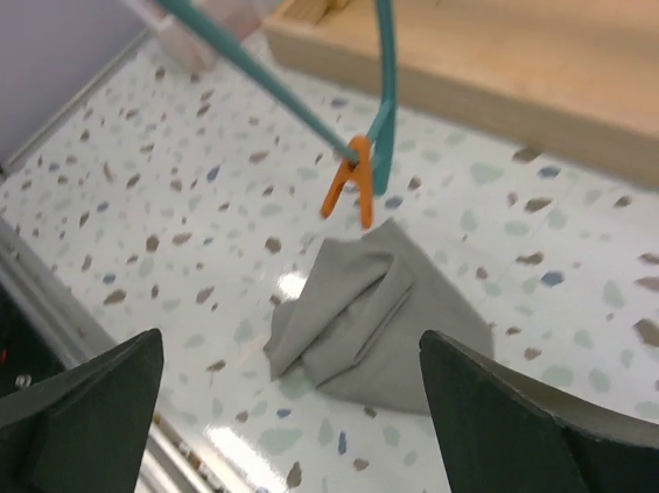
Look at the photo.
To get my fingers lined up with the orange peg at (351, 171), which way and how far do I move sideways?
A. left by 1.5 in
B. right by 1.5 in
B. right by 1.5 in
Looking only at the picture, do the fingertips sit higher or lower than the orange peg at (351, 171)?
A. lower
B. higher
A. lower
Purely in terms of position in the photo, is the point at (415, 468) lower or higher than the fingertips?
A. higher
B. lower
B. lower
